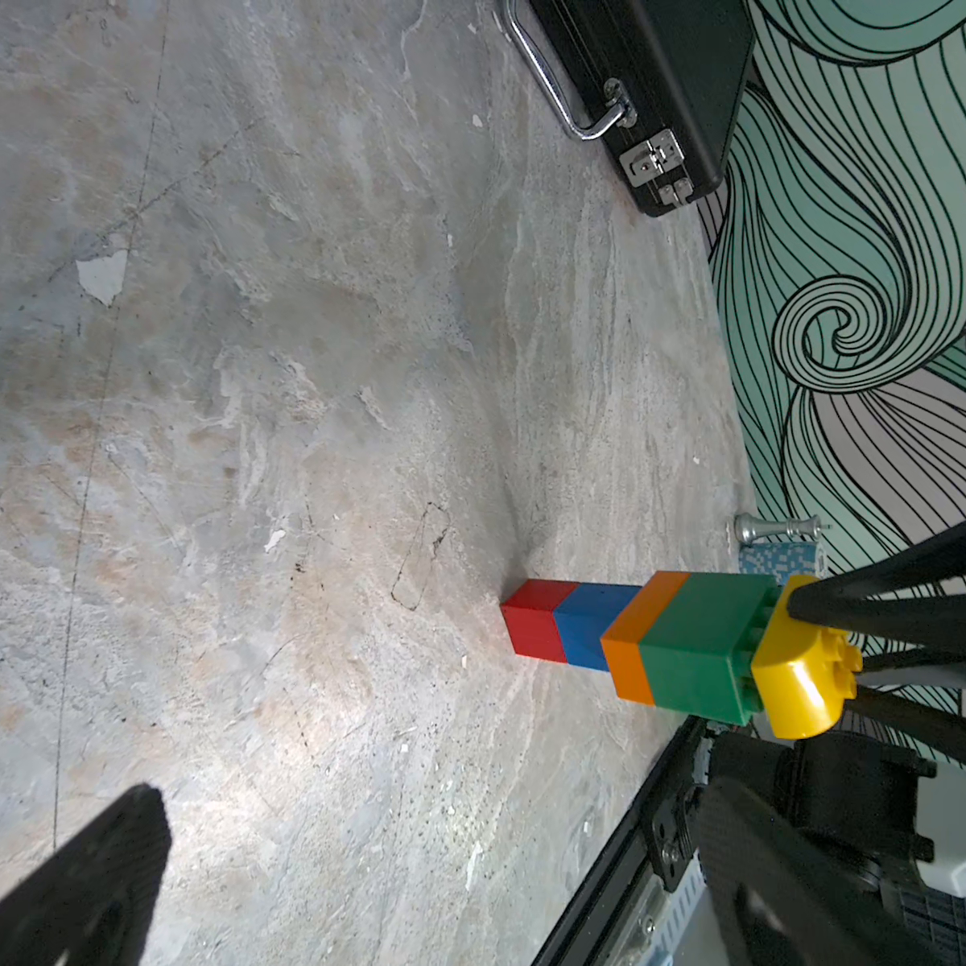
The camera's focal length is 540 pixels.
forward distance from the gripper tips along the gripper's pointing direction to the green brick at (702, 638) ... 12 cm
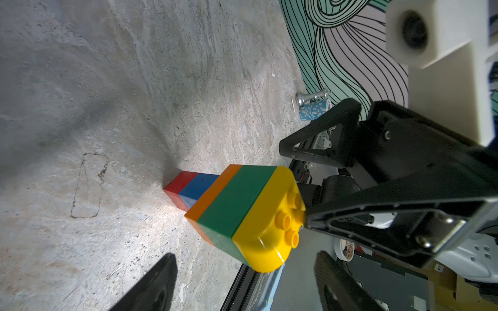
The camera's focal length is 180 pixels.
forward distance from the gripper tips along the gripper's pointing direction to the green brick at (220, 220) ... 3 cm
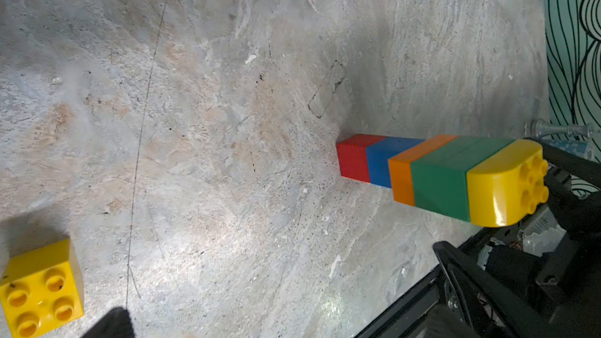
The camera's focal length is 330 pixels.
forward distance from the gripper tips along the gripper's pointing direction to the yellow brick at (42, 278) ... 6 cm
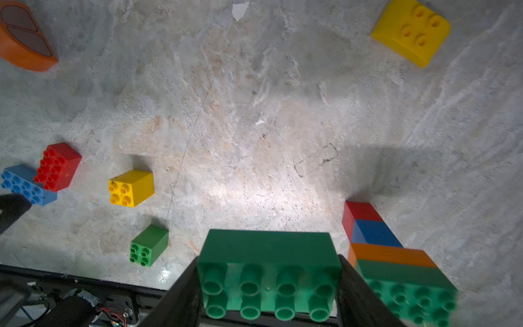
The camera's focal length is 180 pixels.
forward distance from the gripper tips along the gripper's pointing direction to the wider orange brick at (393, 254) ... 5 cm
